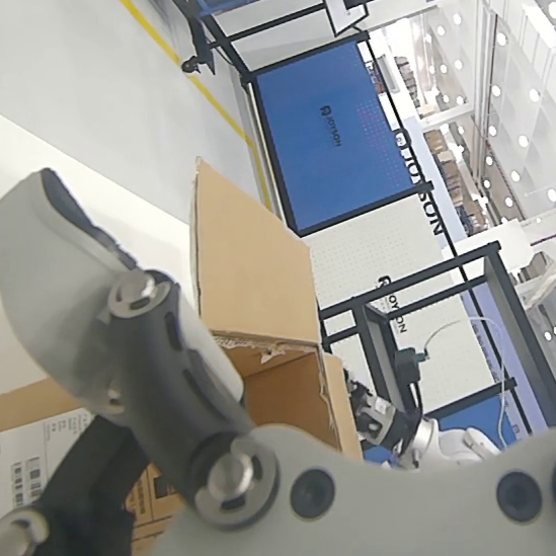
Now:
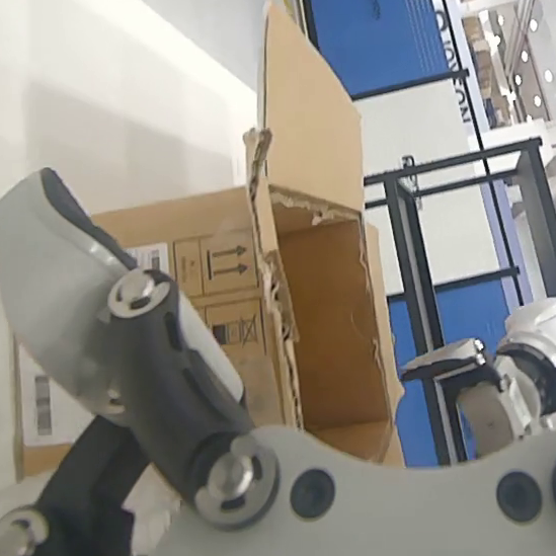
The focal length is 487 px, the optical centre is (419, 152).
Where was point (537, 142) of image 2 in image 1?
[495, 247]
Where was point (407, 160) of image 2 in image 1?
[383, 280]
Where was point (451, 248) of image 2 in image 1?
[438, 365]
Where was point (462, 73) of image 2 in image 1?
[426, 186]
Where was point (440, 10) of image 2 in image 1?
[397, 130]
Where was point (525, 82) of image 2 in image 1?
[494, 185]
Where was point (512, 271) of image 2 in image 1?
[508, 385]
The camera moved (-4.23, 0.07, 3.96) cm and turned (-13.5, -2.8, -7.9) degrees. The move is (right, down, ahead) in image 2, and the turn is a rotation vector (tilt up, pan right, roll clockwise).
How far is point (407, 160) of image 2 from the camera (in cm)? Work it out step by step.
Match in image 1: (383, 280)
Lens distortion: small
With the camera's turn undone = (383, 280) rotated by (13.5, 2.8, 7.9) degrees = (399, 158)
Parallax in x = 399 − 407 = -8 px, too small to triangulate
Depth ≈ 332.0 cm
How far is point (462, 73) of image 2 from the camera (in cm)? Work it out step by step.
Match in image 1: (426, 186)
Lens distortion: small
With the camera's turn undone = (426, 186) rotated by (13.5, 2.8, 7.9) degrees = (453, 73)
Parallax in x = 453 − 462 = -9 px, too small to triangulate
Depth ≈ 345.5 cm
